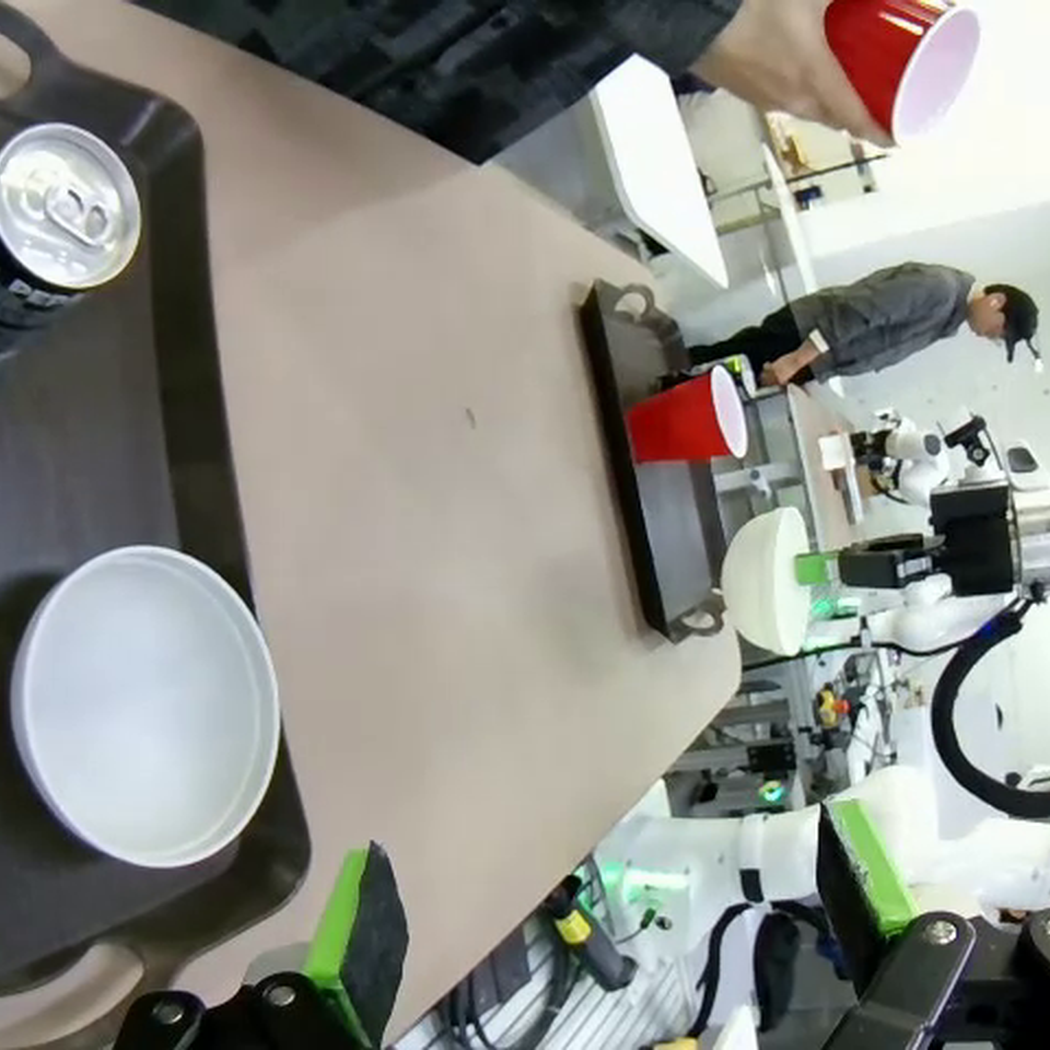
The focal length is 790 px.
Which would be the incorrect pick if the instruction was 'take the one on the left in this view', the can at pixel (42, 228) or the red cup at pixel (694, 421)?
the red cup
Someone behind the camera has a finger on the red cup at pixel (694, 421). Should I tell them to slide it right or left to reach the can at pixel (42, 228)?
left
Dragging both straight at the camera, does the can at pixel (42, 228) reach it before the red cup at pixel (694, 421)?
yes
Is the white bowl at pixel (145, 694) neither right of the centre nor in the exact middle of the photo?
yes
